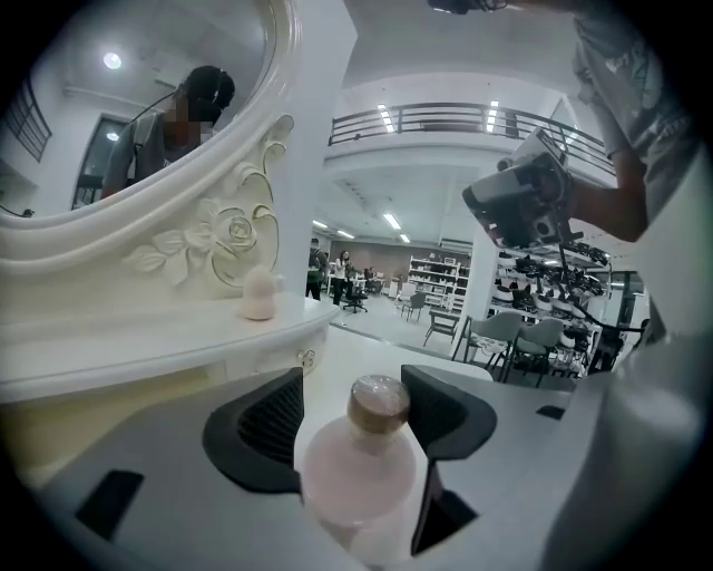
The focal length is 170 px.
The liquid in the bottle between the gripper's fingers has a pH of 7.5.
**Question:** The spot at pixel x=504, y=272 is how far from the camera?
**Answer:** 163 cm.

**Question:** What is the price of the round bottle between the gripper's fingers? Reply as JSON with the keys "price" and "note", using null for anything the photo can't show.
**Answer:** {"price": null, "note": "The price can't be told from the photo."}

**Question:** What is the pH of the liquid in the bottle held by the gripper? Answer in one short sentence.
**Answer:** The liquid has a pH of 7.5.

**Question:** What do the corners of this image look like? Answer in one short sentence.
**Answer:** The corners are dark, as in a fisheye view.

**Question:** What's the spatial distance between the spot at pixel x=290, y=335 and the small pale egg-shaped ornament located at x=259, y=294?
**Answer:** 5 cm.

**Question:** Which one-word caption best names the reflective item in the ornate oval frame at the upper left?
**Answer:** Mirror

